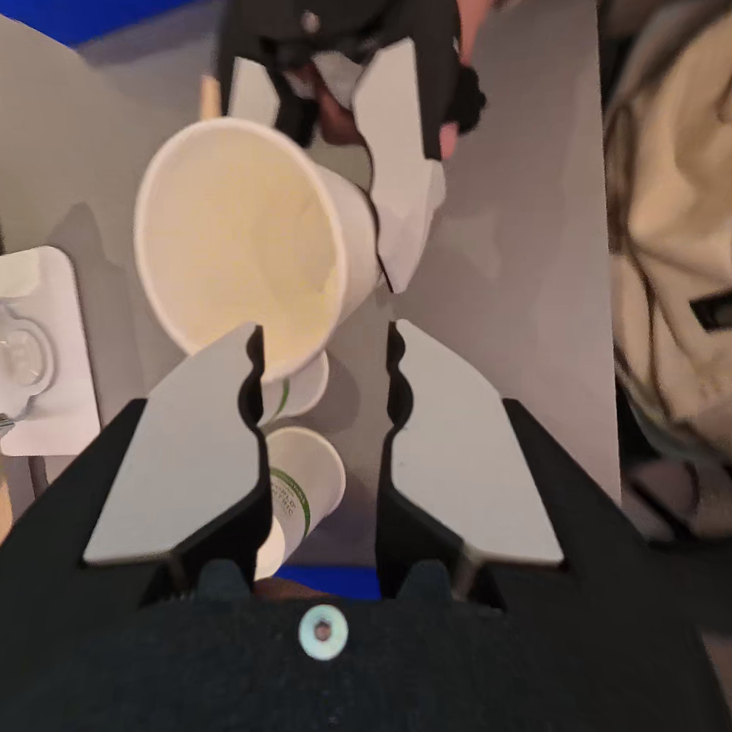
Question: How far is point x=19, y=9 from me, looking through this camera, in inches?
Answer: 11.3 in

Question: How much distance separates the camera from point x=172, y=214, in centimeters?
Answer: 14.4 cm

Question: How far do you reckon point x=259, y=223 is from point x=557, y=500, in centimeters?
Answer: 14.8 cm

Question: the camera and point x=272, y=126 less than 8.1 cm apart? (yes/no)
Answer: No

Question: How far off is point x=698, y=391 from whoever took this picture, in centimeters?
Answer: 37.5 cm

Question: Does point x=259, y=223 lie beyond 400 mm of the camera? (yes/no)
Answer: No

